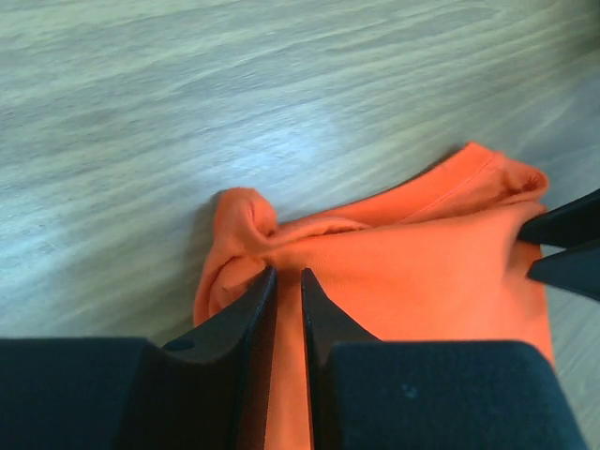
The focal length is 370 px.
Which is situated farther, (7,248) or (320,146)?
(320,146)

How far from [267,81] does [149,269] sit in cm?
9.2

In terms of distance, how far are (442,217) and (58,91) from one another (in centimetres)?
18.5

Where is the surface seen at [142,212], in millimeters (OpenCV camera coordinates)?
(-60, -6, 138)

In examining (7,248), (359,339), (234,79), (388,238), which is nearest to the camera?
(359,339)

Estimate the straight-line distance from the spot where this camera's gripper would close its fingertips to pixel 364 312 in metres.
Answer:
0.04

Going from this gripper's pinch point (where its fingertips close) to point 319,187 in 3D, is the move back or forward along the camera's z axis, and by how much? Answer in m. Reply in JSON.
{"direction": "forward", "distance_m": 0.024}

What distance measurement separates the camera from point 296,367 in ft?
0.50

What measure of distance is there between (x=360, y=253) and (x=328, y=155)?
0.160 ft

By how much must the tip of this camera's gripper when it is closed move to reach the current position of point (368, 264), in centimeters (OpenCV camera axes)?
(3.7, -0.3, 1.8)

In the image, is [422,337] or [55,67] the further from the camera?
[422,337]

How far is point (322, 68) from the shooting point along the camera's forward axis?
169mm

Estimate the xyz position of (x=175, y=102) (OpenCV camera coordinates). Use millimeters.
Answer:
(-49, -49, 140)

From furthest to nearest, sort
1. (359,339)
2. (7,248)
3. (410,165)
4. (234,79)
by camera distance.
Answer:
(410,165) > (234,79) > (7,248) > (359,339)

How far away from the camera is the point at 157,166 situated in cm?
13.9

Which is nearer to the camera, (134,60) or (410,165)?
(134,60)

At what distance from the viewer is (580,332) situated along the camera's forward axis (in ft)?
0.98

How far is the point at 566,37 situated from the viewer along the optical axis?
26.0 cm

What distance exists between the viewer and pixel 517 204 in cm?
21.9

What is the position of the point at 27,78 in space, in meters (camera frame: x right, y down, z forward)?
(-0.089, -0.049, 0.118)

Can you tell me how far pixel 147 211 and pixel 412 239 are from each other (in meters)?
0.12

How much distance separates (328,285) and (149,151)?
0.09 metres

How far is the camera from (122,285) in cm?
13.6

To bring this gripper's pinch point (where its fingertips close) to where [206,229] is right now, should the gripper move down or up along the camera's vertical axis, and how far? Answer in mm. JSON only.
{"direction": "up", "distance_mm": 19}

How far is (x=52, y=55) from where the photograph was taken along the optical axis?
4.76 inches

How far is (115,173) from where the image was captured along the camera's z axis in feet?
0.43
